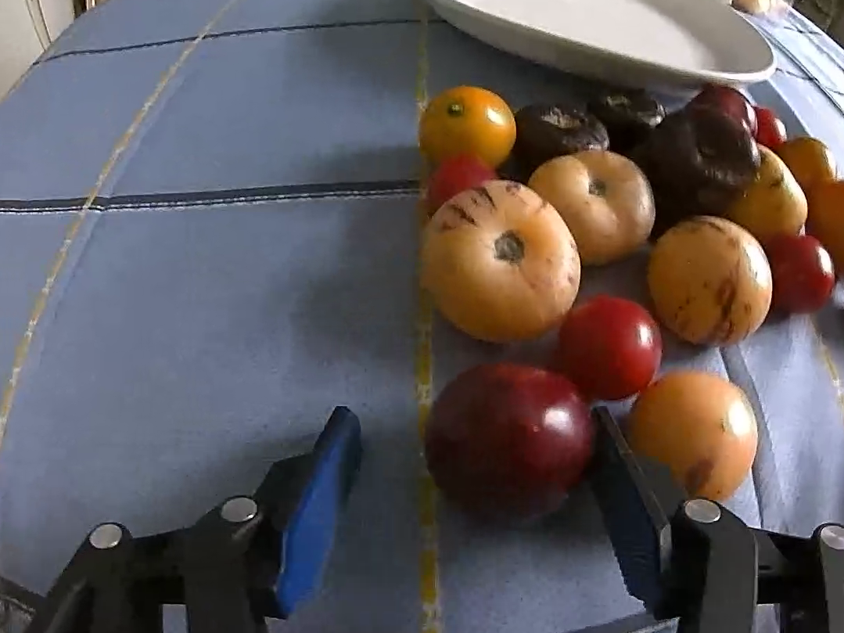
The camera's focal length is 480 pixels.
[request] Is the dark red apple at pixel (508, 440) narrow enough to be grasped by fingers that can open only to 20 mm?
[reply] Nope
[request] Along the camera's depth axis, is the white plate at pixel (577, 10) closer or farther than the orange at pixel (464, 120)?
[reply] Farther
[request] From what you can see on screen, is the orange at pixel (464, 120) up or down from the dark red apple?
[reply] Up
